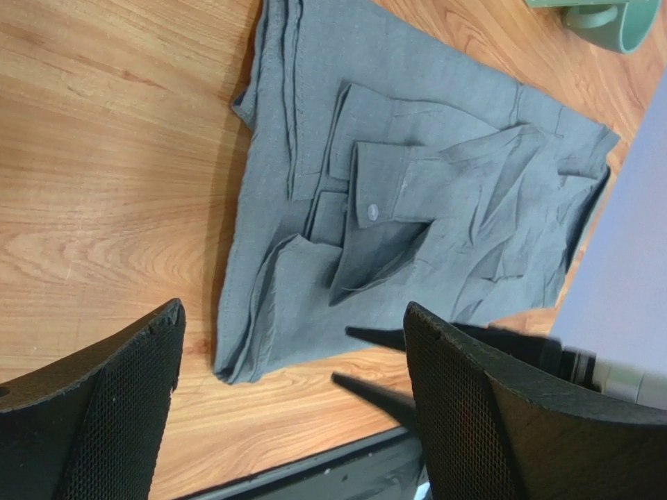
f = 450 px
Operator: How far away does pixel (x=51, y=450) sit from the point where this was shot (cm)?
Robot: 6.4 centimeters from the camera.
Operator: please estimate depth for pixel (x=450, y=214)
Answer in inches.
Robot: It's roughly 16.2 inches from the lens.
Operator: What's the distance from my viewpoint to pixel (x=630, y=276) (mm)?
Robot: Somewhere near 812 millimeters.
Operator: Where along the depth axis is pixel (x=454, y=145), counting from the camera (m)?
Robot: It's about 0.383 meters away.
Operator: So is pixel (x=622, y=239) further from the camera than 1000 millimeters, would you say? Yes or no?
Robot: no
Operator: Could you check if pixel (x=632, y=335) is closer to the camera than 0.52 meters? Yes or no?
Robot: no
